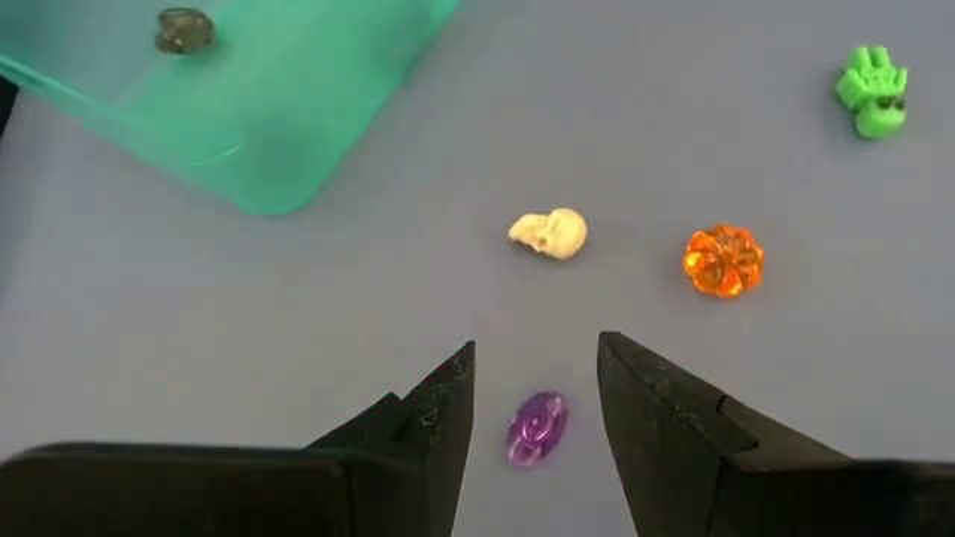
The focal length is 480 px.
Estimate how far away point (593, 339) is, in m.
0.153
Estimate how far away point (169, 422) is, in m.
0.156
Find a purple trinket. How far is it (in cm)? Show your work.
Location: (537, 427)
Opposite edges: (517, 466), (555, 391)
Apparent span = √((555 - 517)² + (466 - 391)²) = 84 px
Physical span ≈ 2.4 cm
Depth = focal length · physical span / apparent span = 480 · 2.4 / 84 = 13.7 cm
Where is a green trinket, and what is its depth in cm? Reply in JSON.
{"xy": [869, 90], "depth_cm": 16.5}
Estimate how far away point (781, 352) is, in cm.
14.5
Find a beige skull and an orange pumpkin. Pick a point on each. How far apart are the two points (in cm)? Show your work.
Beige skull: at (548, 234), depth ≈ 15.6 cm
Orange pumpkin: at (724, 260), depth ≈ 15.0 cm
Difference across the image ≈ 5.5 cm
Depth difference = 15.6 - 15.0 = 0.6 cm
Total distance = √(difference across the image² + depth difference²) = √(5.5² + 0.6²) = 5.5 cm
